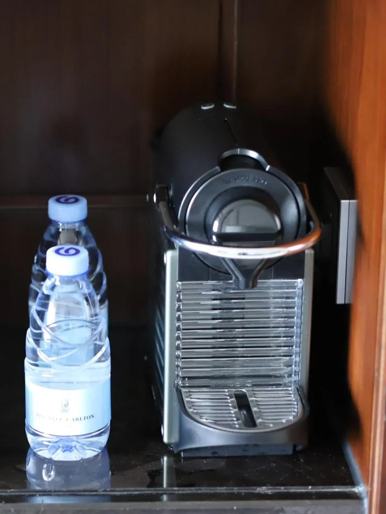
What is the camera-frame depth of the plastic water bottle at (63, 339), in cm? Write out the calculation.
Opposite edges: (68, 244), (67, 461)
True span parallel to the image plane ≈ 16.7 cm
Span in pixels = √((68 − 67)² + (461 − 244)²) = 217 px
Focal length ≈ 1720 px
Distance from the camera = focal length × true span ÷ span in pixels = 1720 × 16.7 ÷ 217 = 132.4 cm
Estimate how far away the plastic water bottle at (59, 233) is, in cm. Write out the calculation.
Opposite edges: (52, 196), (106, 324)
True span parallel to the image plane ≈ 11.9 cm
Span in pixels = √((106 − 52)² + (324 − 196)²) = 139 px
Distance from the camera = focal length × true span ÷ span in pixels = 1720 × 11.9 ÷ 139 = 147.3 cm
